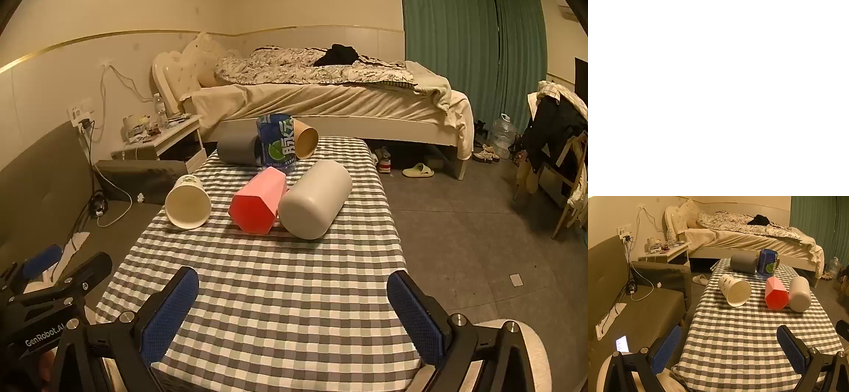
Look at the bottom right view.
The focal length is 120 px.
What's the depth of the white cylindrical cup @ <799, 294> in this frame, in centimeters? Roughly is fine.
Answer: The range from the camera to the white cylindrical cup @ <799, 294> is 26 centimeters.
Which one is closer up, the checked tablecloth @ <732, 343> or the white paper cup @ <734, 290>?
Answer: Between the white paper cup @ <734, 290> and the checked tablecloth @ <732, 343>, the nearer to the camera turns out to be the checked tablecloth.
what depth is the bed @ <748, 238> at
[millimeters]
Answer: Measured from the camera, the bed @ <748, 238> is 1217 millimeters away.
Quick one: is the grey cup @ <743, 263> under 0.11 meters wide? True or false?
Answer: True
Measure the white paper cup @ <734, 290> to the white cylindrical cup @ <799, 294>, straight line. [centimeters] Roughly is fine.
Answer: The straight-line distance between the white paper cup @ <734, 290> and the white cylindrical cup @ <799, 294> is 17 centimeters.
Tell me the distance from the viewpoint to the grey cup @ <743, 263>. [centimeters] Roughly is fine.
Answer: In this image, the depth of the grey cup @ <743, 263> is roughly 44 centimeters.
